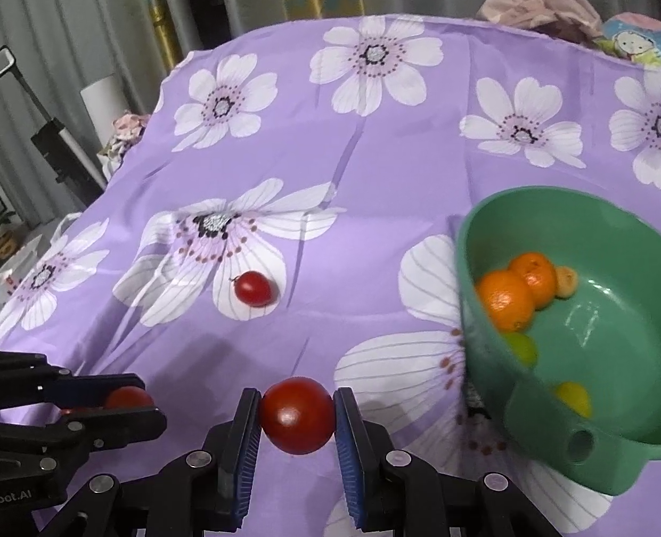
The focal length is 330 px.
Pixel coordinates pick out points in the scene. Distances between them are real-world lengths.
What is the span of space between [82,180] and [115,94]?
1.489 feet

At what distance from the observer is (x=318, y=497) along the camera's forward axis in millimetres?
138

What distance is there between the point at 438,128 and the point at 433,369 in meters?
0.47

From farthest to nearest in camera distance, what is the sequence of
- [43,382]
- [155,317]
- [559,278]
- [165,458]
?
[155,317] → [559,278] → [165,458] → [43,382]

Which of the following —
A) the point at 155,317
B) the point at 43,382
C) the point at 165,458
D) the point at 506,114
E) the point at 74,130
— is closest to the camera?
the point at 43,382

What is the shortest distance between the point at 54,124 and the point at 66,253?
1104 millimetres

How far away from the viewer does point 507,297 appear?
0.19 m

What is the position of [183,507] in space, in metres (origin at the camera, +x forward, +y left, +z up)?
(0.052, 0.031, -0.051)

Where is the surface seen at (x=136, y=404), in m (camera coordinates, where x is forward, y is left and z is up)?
(0.132, 0.096, -0.066)

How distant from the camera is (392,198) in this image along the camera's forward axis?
346 millimetres

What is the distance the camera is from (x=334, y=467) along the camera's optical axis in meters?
0.15

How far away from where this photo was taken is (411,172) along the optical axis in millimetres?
388

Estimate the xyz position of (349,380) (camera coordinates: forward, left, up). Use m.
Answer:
(0.194, -0.012, -0.069)

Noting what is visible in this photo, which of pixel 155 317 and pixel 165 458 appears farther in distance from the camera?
pixel 155 317

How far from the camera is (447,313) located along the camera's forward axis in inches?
7.49

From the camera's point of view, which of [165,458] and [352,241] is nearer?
[165,458]

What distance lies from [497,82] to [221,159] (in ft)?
1.70

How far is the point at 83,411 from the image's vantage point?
105mm

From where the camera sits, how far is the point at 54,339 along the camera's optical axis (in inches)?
9.98

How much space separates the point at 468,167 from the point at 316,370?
0.33 meters

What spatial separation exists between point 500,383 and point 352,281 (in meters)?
0.15

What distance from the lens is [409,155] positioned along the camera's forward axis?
1.421 ft

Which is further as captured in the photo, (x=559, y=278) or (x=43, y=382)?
(x=559, y=278)
